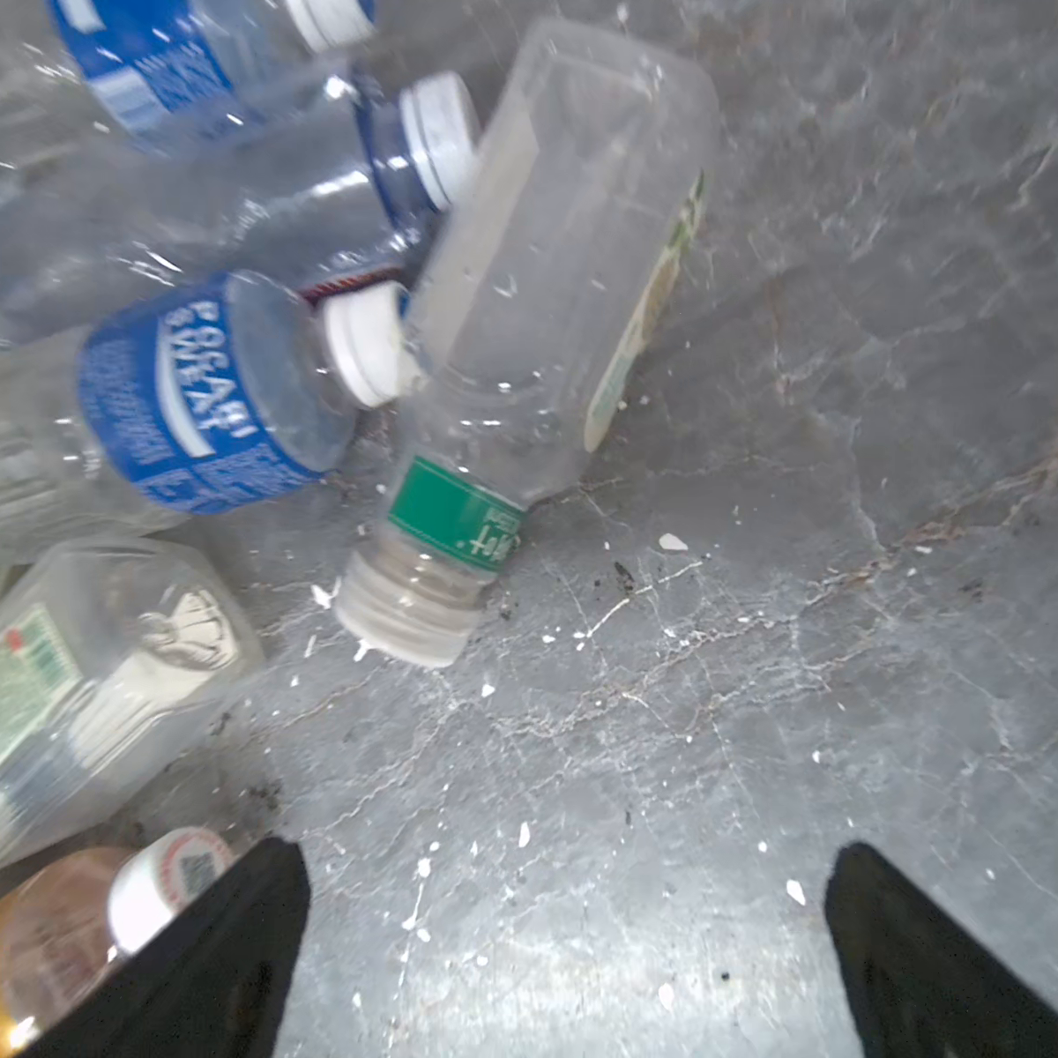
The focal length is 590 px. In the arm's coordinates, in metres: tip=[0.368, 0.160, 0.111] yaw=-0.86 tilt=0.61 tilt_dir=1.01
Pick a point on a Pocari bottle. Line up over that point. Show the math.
Pocari bottle: pixel (187, 404)
Where the gripper would land: (622, 730)
Offset right in the image ~ -0.110 m
Offset up in the image ~ 0.088 m
Image right, in the arm's axes = (cos(yaw), sin(yaw)) = (cos(-0.86), sin(-0.86)) = (0.652, -0.758)
Image up, in the arm's axes = (-sin(yaw), cos(yaw)) = (0.758, 0.652)
Move = offset right * image right + offset up * image up = -0.110 * (0.652, -0.758) + 0.088 * (0.758, 0.652) = (-0.005, 0.141) m
Goal = tip + move = (0.368, 0.160) + (-0.005, 0.141) = (0.363, 0.301) m
Length of the move = sqrt((-0.005)**2 + 0.141**2) = 0.141 m
Lined up to begin with (within 0.02 m)? 0.141 >= 0.02, so no
